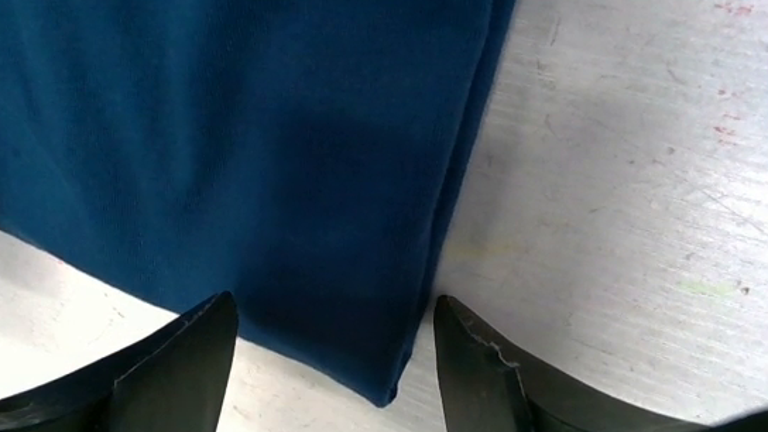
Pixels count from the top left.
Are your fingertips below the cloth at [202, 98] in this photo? Yes.
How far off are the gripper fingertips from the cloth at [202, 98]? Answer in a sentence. The Euclidean distance from the gripper fingertips to the cloth is 6.4 cm.
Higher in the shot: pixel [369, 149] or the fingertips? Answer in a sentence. Pixel [369, 149] is higher in the shot.
